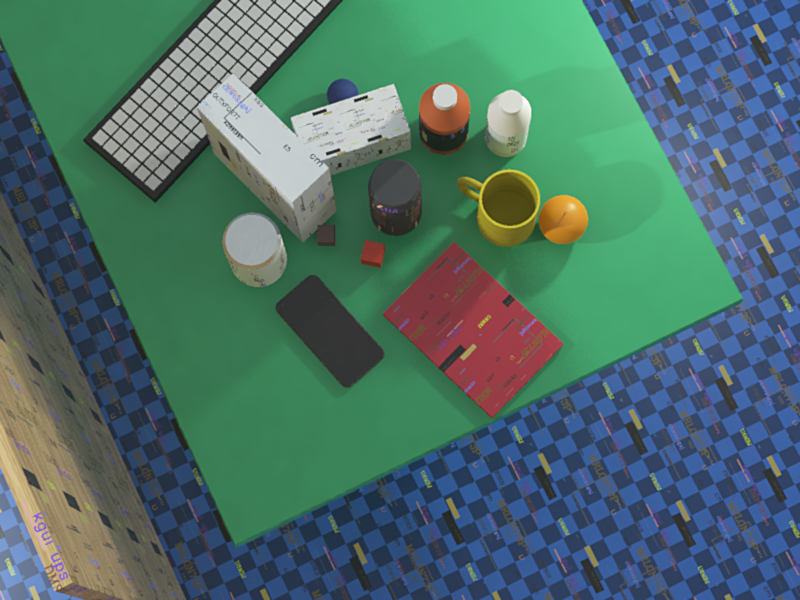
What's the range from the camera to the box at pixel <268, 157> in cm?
221

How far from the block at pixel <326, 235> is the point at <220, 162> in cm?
18

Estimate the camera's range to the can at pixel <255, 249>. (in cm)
228

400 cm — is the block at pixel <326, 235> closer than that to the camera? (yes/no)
yes

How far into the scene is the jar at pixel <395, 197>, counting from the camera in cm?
226

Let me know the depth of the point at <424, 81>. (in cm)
244

